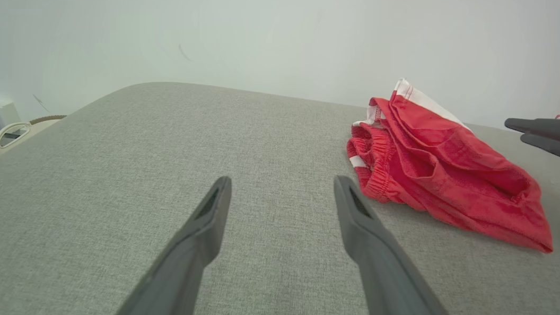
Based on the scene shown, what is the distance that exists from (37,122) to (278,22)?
0.709 meters

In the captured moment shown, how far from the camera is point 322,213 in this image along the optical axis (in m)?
0.219

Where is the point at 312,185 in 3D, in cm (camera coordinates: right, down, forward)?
(3.0, 2.7, 24.4)

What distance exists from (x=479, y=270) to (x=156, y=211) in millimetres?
256

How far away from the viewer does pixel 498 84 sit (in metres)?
0.570

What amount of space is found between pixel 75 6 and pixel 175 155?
22.31 inches

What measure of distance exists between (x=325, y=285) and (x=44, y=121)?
871mm

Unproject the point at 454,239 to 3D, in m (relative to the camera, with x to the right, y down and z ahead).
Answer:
(0.144, 0.068, 0.212)

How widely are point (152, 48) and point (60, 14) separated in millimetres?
226

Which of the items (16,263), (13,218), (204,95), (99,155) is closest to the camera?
(16,263)

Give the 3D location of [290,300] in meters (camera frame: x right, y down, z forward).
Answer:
(0.006, 0.092, 0.166)

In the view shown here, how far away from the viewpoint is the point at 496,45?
531 mm

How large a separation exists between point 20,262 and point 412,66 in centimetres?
67.3

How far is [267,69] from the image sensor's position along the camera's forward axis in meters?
0.593

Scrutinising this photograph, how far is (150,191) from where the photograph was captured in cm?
22.3

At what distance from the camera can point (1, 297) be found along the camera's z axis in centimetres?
14.8

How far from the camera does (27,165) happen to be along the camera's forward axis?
24.6 cm

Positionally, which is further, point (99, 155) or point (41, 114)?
point (41, 114)

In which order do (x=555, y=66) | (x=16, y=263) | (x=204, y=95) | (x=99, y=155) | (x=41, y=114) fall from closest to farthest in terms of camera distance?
(x=16, y=263) < (x=99, y=155) < (x=204, y=95) < (x=555, y=66) < (x=41, y=114)

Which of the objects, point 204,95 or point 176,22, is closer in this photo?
point 204,95

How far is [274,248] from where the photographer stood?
19.2cm

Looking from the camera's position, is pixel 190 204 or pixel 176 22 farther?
pixel 176 22

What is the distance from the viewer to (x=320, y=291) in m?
0.172
